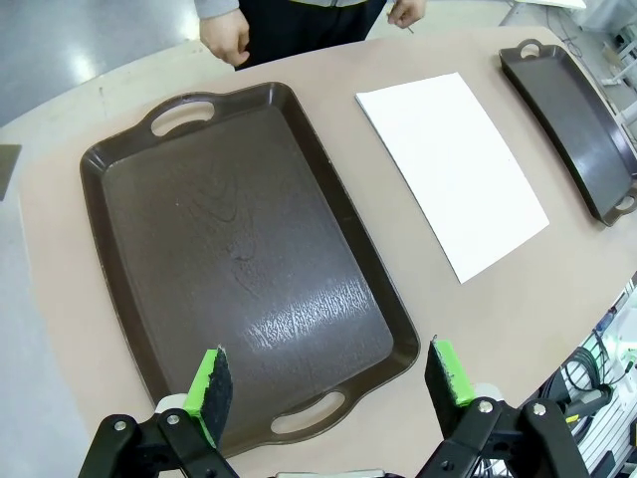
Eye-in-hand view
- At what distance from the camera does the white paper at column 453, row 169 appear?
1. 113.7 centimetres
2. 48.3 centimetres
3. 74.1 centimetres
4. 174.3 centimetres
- 2
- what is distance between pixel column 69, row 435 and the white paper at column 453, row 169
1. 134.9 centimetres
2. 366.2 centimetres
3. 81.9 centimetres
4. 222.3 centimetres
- 1
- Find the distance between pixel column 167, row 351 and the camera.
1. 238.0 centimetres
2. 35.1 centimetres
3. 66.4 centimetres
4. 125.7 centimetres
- 2
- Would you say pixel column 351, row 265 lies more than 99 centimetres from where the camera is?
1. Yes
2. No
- 2
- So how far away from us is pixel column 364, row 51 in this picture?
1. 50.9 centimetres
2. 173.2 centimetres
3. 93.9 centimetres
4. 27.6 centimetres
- 1
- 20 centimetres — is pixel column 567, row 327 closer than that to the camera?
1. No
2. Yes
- 1
